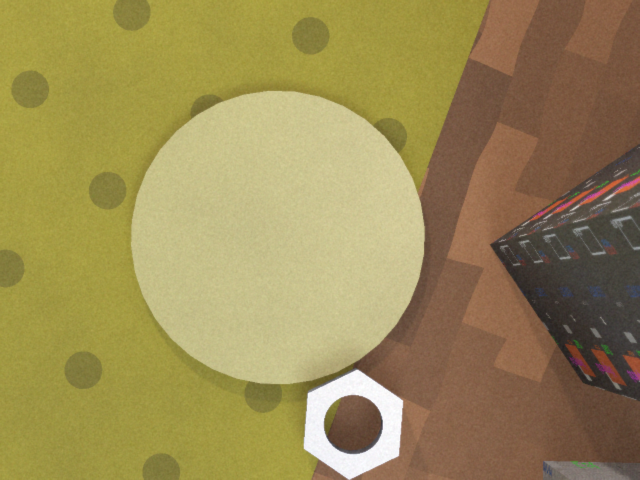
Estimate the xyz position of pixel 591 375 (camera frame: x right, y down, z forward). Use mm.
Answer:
(89, 44, 605)

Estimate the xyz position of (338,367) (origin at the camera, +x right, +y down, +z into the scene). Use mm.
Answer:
(6, 44, 638)

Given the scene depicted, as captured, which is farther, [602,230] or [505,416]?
[505,416]

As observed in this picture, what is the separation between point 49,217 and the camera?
643mm

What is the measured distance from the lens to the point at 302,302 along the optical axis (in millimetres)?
639

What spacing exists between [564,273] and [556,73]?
5.87 inches

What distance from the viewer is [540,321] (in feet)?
2.111

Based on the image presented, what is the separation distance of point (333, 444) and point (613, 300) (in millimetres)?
195

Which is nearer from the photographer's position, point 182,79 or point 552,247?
point 552,247

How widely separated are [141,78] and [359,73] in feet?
0.249

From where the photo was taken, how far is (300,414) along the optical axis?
642 mm

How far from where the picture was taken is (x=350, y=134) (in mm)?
641

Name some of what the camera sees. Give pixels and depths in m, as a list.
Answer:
- nut (362, 456): 0.624 m

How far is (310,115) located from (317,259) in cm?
5.0

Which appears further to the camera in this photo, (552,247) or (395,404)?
(395,404)

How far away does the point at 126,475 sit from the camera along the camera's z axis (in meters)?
0.641

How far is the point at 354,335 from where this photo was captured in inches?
25.14

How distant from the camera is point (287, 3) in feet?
2.121
